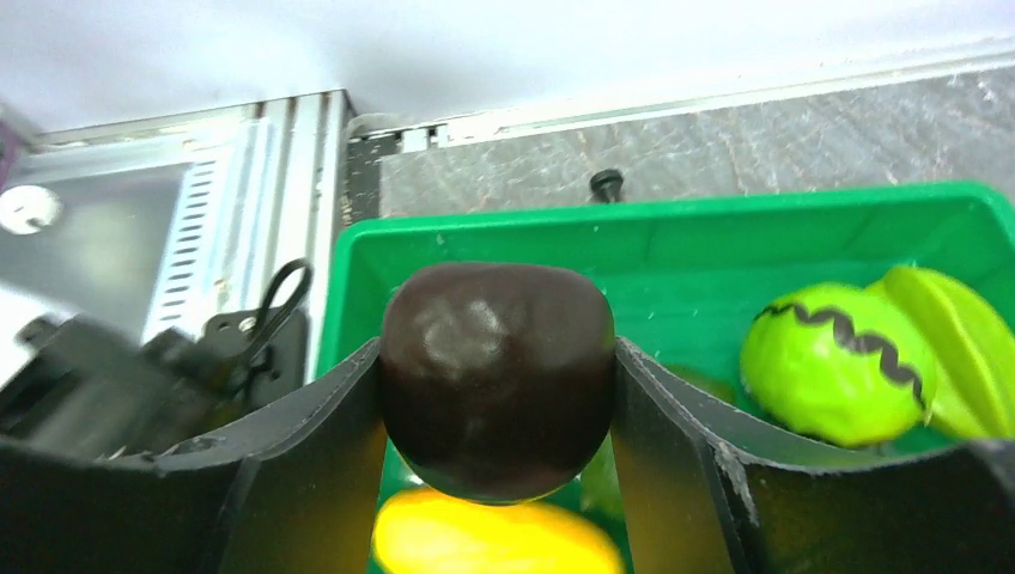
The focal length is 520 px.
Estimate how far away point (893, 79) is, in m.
0.405
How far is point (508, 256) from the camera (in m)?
0.322
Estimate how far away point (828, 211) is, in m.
0.286
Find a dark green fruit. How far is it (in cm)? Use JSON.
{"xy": [498, 341], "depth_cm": 11.1}
